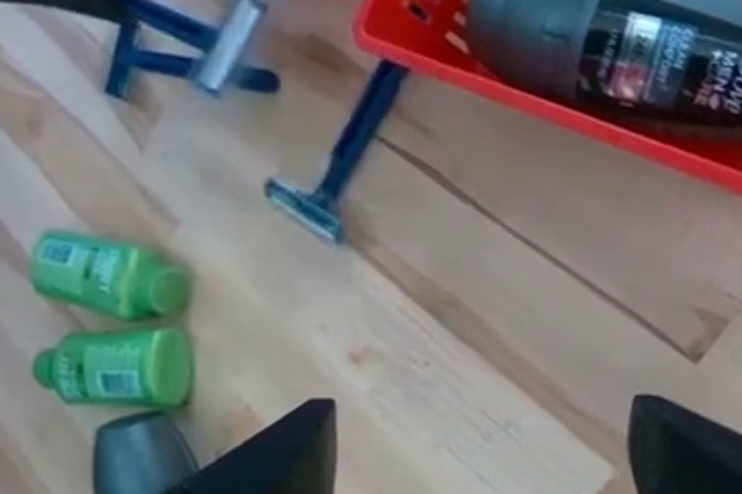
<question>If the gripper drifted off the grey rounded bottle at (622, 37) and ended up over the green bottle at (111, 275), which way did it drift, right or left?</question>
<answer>left</answer>
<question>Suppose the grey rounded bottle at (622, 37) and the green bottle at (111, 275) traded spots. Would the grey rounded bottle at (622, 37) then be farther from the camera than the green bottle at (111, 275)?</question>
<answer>yes</answer>
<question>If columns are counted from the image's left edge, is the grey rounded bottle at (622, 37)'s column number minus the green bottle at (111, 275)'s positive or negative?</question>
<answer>positive</answer>
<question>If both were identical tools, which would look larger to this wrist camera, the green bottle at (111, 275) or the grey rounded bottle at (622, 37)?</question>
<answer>the grey rounded bottle</answer>
